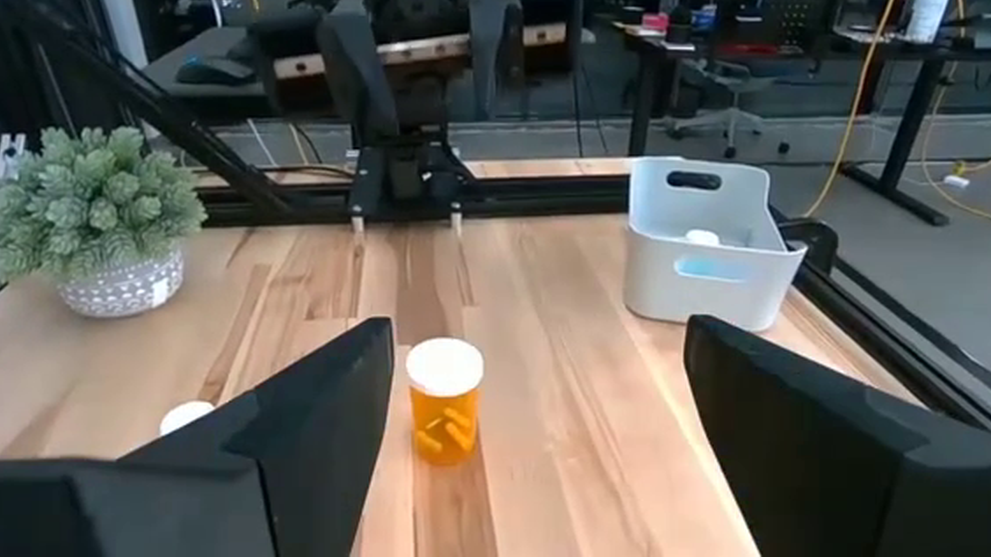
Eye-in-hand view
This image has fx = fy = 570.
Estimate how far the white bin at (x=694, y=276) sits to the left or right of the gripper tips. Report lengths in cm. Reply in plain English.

The left/right gap between the gripper fingers and the white bin at (x=694, y=276) measures 14.8 centimeters right.

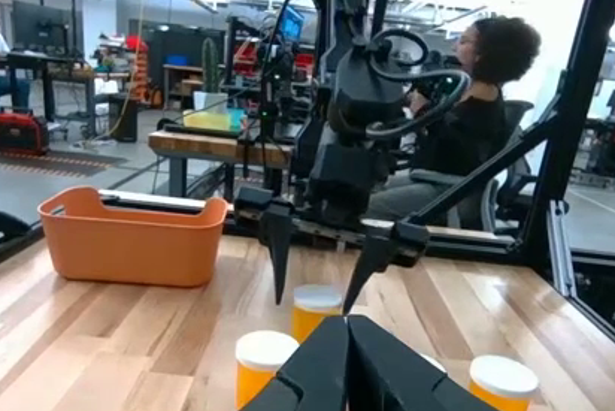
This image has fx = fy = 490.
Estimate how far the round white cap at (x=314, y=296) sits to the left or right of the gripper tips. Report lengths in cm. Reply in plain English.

The left/right gap between the gripper fingers and the round white cap at (x=314, y=296) measures 0.7 centimeters left.

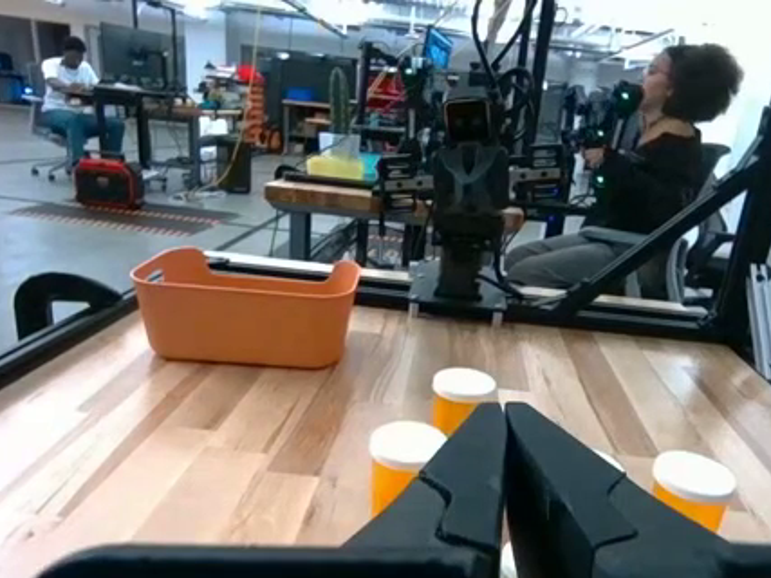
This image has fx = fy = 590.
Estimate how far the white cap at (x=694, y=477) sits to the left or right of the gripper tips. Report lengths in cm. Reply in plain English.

The left/right gap between the gripper fingers and the white cap at (x=694, y=477) measures 12.2 centimeters right.

